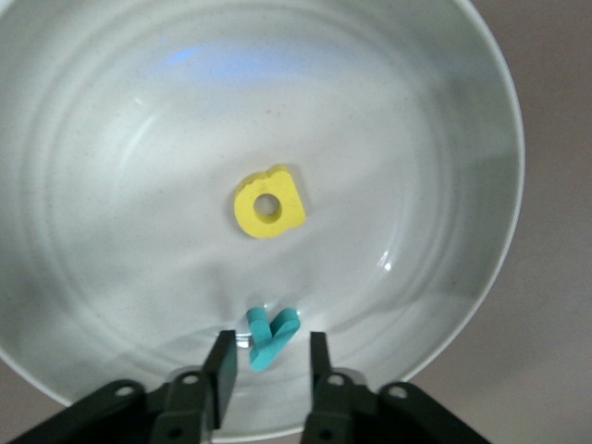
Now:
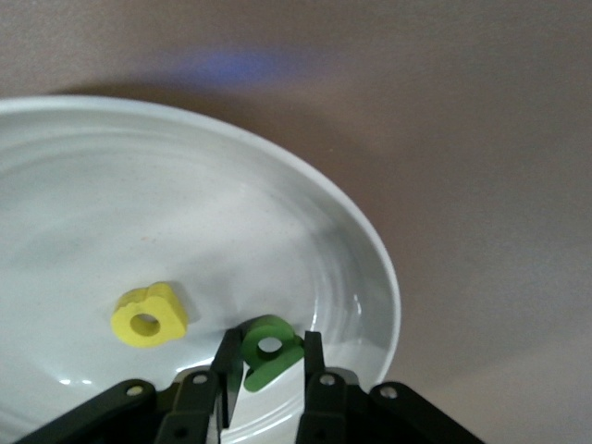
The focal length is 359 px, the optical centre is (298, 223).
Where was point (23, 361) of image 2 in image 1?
[140, 259]
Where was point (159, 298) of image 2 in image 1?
[284, 175]
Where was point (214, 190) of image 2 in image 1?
[344, 51]
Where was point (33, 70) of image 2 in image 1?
out of view
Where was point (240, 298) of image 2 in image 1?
[354, 186]
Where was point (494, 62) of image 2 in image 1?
out of view
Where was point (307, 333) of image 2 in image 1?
on the gripper
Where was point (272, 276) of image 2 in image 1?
[387, 158]
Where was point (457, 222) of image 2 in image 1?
[556, 106]
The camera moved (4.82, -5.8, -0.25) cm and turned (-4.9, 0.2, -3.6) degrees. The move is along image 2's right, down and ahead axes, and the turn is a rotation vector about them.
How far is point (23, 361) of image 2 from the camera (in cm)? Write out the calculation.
Match in image 1: (140, 259)
Lens distortion: small
Corrected for the turn = (140, 259) rotated by (4.9, -0.2, 3.6) degrees = (138, 218)
Parallax in y = 218 − 361 = -143 px
Pixels from centre = 218 − 223 = -5 px
Depth = (focal length × move down − pixels from centre × move ahead) / parallax = (359 × (-5.8) − (-5) × (-0.25)) / (-143) = (-2082.2 − 1.25) / (-143) = -2083.45 / (-143) = 14.6 cm
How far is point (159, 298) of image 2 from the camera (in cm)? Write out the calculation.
Match in image 1: (284, 175)
Lens distortion: small
Corrected for the turn = (284, 175) rotated by (4.9, -0.2, 3.6) degrees = (287, 142)
Parallax in y = 142 − 298 = -156 px
Pixels from centre = 142 − 223 = -81 px
Depth = (focal length × move down − pixels from centre × move ahead) / parallax = (359 × (-5.8) − (-81) × (-0.25)) / (-156) = (-2082.2 − 20.25) / (-156) = -2102.45 / (-156) = 13.5 cm
